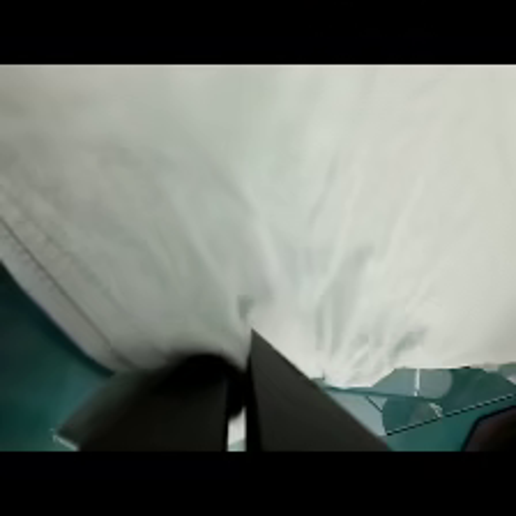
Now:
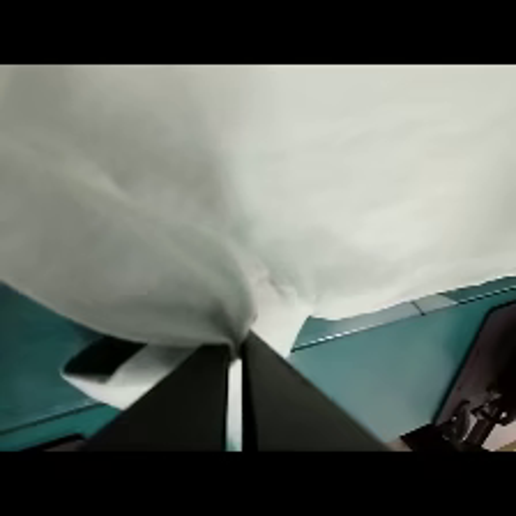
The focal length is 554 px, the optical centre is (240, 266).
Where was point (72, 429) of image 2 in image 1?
out of view
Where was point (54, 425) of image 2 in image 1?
out of view
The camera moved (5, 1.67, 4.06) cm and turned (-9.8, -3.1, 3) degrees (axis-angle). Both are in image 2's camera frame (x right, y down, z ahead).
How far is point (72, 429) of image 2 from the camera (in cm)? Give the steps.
Match in image 1: out of view, so can't triangulate
Estimated depth ≈ 32.1 cm
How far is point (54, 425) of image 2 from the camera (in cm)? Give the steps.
Match in image 1: out of view, so can't triangulate
Estimated depth ≈ 31.3 cm
